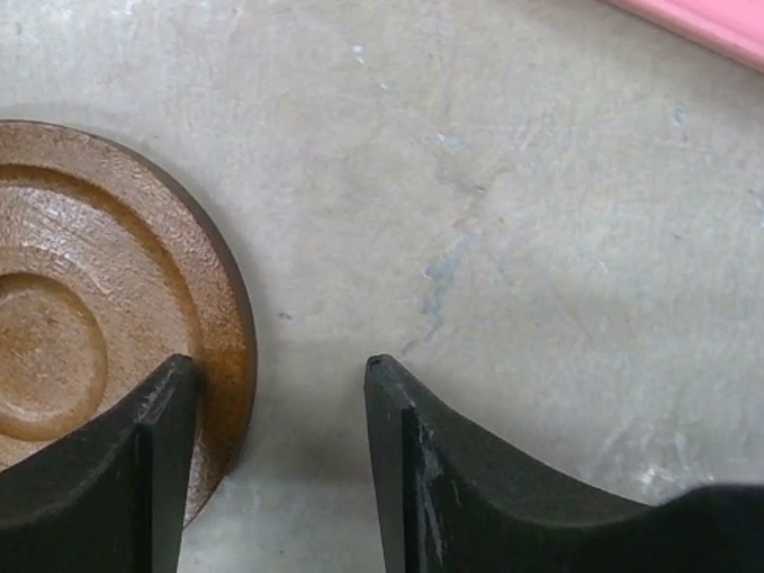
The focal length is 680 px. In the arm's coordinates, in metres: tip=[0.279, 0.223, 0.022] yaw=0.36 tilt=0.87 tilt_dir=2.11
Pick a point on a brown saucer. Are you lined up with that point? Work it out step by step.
Brown saucer: pixel (28, 271)
Where the gripper would land if lowered straight down: (288, 363)
Gap right in the picture ≈ -0.058 m
Gap up in the picture ≈ 0.021 m
Picture right, in the arm's axes = (cos(yaw), sin(yaw)) = (cos(0.36), sin(0.36)) = (0.936, 0.352)
Picture up, in the arm's axes = (-sin(yaw), cos(yaw)) = (-0.352, 0.936)
Move = gap right × picture right + gap up × picture up = -0.058 × (0.936, 0.352) + 0.021 × (-0.352, 0.936) = (-0.062, -0.001) m
New position = tip + move = (0.279, 0.223) + (-0.062, -0.001) = (0.217, 0.222) m
Distance to move = √((-0.062)² + (-0.001)²) = 0.062 m
Lined up (within 0.02 m)? 0.062 ≥ 0.02, so no
